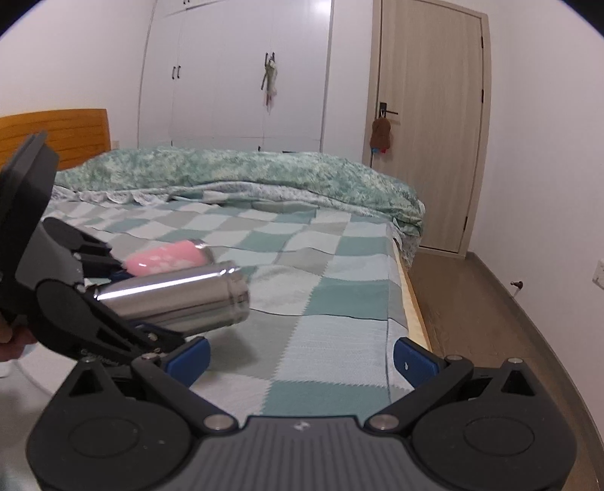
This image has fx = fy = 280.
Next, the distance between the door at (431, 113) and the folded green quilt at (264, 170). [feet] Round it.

5

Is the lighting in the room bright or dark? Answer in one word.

Bright

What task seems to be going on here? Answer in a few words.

Handling an item over a bed

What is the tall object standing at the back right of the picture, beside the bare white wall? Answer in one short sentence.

It is a closed, light wood-coloured door with a dark handle.

